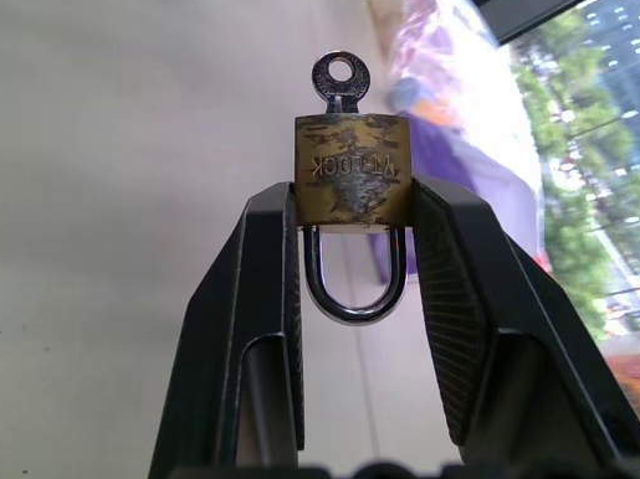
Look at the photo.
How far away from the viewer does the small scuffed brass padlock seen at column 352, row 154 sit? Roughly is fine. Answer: About 10 cm.
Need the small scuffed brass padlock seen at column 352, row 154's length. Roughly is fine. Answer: About 6 cm.
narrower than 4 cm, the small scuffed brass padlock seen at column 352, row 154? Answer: Yes.
